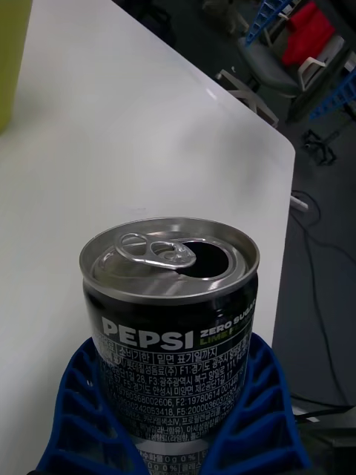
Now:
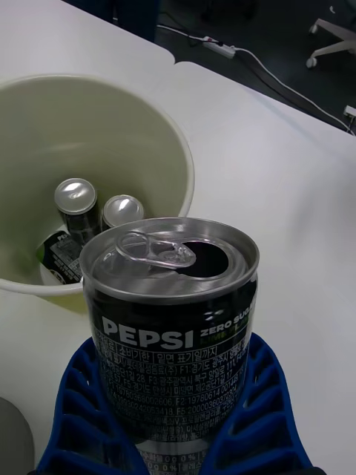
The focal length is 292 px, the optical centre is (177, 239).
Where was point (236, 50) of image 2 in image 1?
hidden
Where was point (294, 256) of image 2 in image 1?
[181, 165]
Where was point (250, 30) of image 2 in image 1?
hidden
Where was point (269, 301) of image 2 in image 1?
[150, 193]
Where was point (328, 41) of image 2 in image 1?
[229, 87]
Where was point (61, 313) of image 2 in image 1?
out of view
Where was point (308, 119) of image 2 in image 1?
[205, 76]
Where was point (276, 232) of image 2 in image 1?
[165, 142]
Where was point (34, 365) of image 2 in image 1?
out of view
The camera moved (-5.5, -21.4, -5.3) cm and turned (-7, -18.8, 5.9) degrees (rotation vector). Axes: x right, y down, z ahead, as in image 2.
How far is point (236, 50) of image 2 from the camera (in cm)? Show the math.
Same point in image 1: hidden, so can't triangulate
Estimated depth ≈ 200.9 cm
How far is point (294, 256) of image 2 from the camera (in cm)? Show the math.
Same point in image 1: (181, 165)
Lens distortion: small
Corrected for the turn = (181, 165) rotated by (7, 18.8, -5.9) degrees = (272, 114)
Shift in y = 114 − 256 = -142 px
Pixels from centre = 114 − 239 = -125 px
Depth = (focal length × move down − pixels from centre × move ahead) / shift = (292 × (-21.4) − (-125) × (-5.3)) / (-142) = (-6248.8 − 662.5) / (-142) = -6911.3 / (-142) = 48.7 cm
